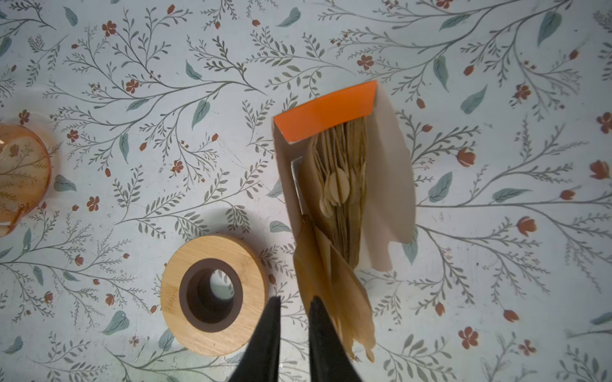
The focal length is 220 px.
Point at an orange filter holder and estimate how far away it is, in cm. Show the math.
Position in the image: (324, 112)
Opposite edges: (323, 95), (334, 125)
Apparent span = sqrt((334 - 323)**2 + (125 - 95)**2) = 32 px
Real span ~ 1.5 cm
Distance = focal length * real span / apparent span = 220 * 1.5 / 32 = 10.3 cm
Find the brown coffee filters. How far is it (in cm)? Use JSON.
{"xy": [341, 185], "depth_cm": 11.2}
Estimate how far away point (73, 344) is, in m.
0.235
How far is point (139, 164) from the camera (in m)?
0.239
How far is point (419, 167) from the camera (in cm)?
20.3
